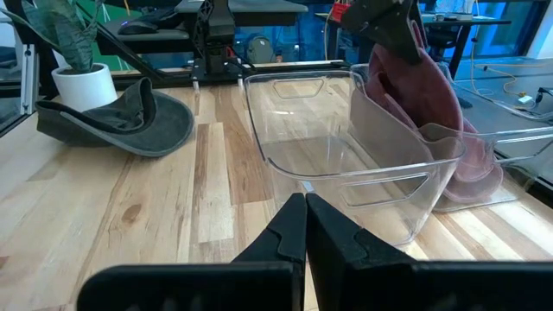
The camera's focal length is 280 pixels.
How far past the fingertips, in the pointing direction, is the dark hat at pixel <144, 123>?
361 mm
Should you shift left or right to be lined up with the dark hat at pixel <144, 123>?
left
